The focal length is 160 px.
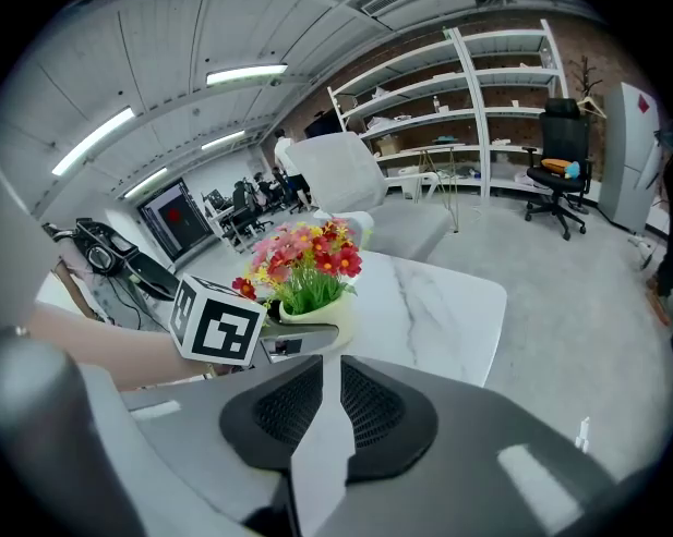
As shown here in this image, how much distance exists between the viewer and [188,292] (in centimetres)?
11.0

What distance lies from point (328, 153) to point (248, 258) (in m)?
2.024

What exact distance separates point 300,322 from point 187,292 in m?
0.142

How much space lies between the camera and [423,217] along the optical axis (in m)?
0.663

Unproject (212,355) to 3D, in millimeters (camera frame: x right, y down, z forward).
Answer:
(-101, 71, 105)

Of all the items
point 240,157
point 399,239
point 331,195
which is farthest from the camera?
point 240,157

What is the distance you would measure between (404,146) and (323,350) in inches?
121.19

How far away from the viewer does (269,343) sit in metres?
0.163

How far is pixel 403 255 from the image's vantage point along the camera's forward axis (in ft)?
1.688

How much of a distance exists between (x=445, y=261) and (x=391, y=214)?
56.2cm

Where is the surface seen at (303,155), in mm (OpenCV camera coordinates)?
(-141, -500, 640)

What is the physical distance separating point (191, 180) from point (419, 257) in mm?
6386

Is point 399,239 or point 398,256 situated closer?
point 398,256

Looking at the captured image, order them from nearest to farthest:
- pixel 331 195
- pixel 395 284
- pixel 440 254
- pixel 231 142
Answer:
pixel 395 284
pixel 331 195
pixel 440 254
pixel 231 142

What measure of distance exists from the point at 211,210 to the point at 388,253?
3174mm

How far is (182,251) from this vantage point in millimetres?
4615

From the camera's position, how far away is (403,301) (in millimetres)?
322

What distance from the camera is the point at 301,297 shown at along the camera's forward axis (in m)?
0.224

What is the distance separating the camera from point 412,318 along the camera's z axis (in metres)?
0.283

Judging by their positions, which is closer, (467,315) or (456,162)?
(467,315)

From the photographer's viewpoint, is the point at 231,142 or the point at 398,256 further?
the point at 231,142

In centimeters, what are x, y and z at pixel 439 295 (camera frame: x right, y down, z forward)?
(20.6, 5.4, 30.0)

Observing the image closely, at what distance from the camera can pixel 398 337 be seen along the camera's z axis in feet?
0.866
